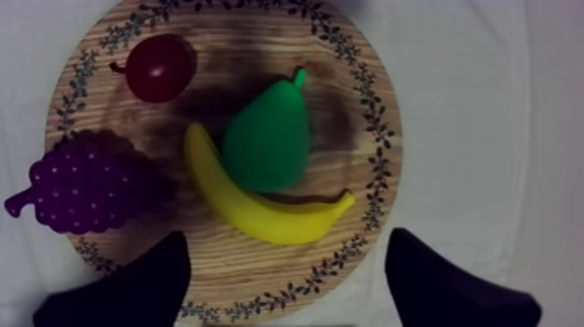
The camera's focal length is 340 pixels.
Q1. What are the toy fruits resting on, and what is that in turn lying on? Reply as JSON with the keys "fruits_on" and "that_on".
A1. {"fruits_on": "round wooden board", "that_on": "white surface"}

Q2. When you look at this picture and think about how far things are from the camera, which would you say is nearer, the curved yellow toy banana located at (260, 213) or the small red fruit located at (159, 68)?
A2. The small red fruit

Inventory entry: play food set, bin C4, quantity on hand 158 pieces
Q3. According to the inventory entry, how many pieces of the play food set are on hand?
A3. There are 158 pieces of the play food set on hand.

Q4. Looking at this photo, what's the depth of the green toy pear located at (264, 143)?
A4. 9.3 inches

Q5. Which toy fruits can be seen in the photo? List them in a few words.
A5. Grapes, a banana, a pear and a small round red fruit

Q6. Can you estimate how far the green toy pear located at (264, 143) is from the curved yellow toy banana located at (260, 213)?
A6. 2.3 inches

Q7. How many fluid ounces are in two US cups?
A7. 16 fluid ounces

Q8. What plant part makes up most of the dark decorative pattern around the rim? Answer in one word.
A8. Leaves

